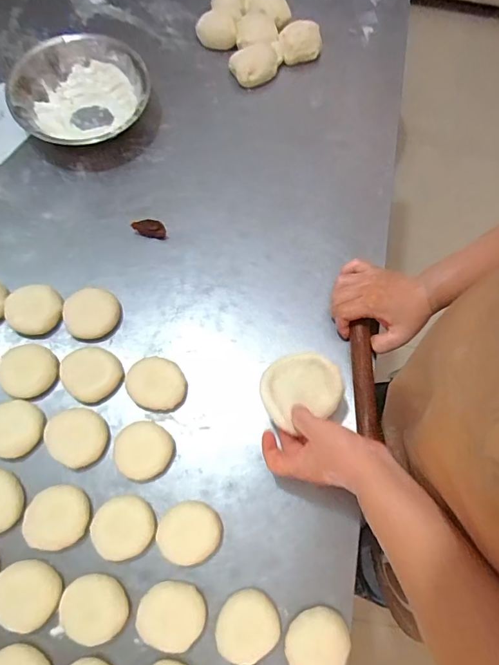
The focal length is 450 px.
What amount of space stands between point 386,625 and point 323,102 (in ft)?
4.16

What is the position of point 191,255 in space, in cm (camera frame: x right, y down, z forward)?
(-7.8, -10.3, 63.9)

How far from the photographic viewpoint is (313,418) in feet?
1.48

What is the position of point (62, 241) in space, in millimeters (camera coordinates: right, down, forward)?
(-256, -123, 650)

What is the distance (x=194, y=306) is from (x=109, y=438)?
0.652 feet

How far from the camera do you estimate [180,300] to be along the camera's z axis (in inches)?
24.22

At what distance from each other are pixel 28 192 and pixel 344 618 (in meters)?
0.69

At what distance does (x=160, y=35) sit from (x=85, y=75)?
0.15 metres

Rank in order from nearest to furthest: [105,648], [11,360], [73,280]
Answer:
[105,648], [11,360], [73,280]

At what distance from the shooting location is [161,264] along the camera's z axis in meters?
0.64

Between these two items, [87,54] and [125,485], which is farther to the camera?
[87,54]

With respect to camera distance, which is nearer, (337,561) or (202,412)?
(337,561)

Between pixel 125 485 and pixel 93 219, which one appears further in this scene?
pixel 93 219

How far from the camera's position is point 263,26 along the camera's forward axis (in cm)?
74.9

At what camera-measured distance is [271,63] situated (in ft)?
2.40

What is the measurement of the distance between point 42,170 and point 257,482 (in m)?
0.54

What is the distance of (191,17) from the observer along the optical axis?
0.80 metres

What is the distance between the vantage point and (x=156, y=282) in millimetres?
630

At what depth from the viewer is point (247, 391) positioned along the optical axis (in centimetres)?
57.3

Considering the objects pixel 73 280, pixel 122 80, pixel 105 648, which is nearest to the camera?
pixel 105 648

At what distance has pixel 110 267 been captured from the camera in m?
0.64

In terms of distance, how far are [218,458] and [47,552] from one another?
0.21 meters

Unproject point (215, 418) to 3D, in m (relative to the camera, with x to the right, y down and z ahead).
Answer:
(-0.041, 0.110, 0.560)
